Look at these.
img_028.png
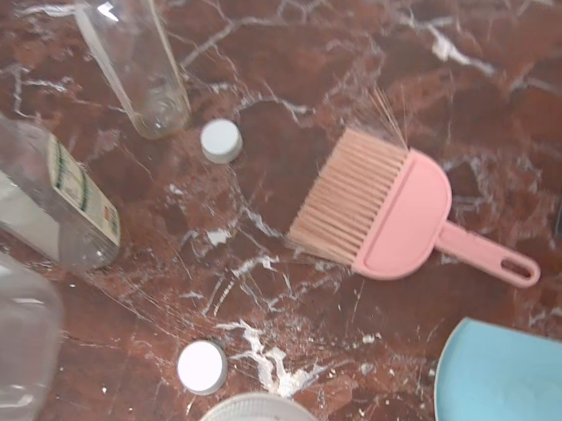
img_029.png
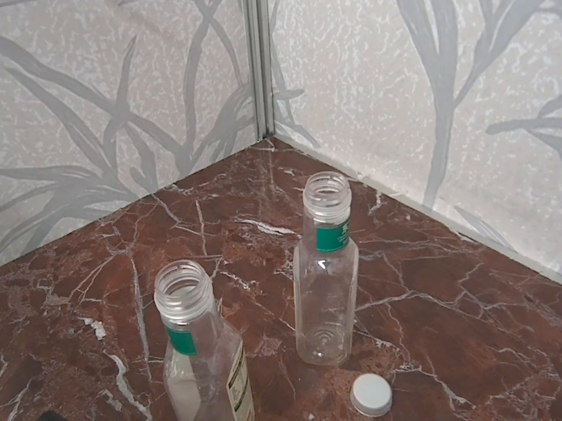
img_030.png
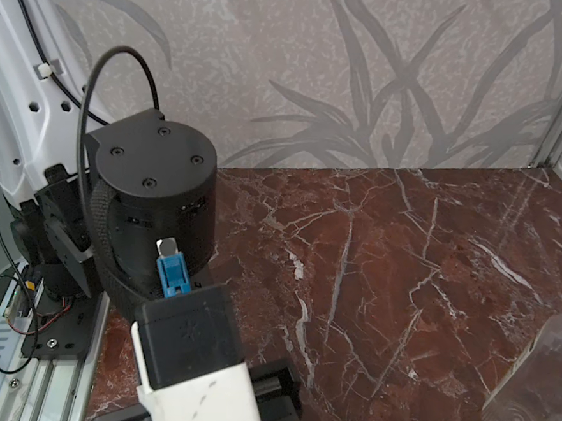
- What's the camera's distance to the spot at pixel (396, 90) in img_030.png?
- The range from the camera to the spot at pixel (396, 90) in img_030.png is 0.755 metres.
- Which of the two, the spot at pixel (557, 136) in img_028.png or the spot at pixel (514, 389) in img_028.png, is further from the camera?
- Of the spot at pixel (557, 136) in img_028.png and the spot at pixel (514, 389) in img_028.png, the more remote from the camera is the spot at pixel (557, 136) in img_028.png.
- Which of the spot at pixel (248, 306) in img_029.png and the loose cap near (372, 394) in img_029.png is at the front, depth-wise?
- From the camera's viewpoint, the closer of the spot at pixel (248, 306) in img_029.png and the loose cap near (372, 394) in img_029.png is the loose cap near (372, 394) in img_029.png.
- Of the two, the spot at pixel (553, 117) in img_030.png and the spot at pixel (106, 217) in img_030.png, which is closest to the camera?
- Between the spot at pixel (553, 117) in img_030.png and the spot at pixel (106, 217) in img_030.png, the one closer to the camera is the spot at pixel (106, 217) in img_030.png.
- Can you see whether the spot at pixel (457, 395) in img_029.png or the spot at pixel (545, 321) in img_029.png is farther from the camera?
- Comparing the spot at pixel (457, 395) in img_029.png with the spot at pixel (545, 321) in img_029.png, the object at greater depth is the spot at pixel (545, 321) in img_029.png.
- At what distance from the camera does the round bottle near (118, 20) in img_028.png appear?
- The camera is separated from the round bottle near (118, 20) in img_028.png by 0.339 metres.
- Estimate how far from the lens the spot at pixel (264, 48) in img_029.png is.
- The distance between the camera and the spot at pixel (264, 48) in img_029.png comes out to 0.852 metres.
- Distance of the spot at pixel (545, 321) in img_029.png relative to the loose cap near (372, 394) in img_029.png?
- The actual distance between the loose cap near (372, 394) in img_029.png and the spot at pixel (545, 321) in img_029.png is close to 0.229 metres.
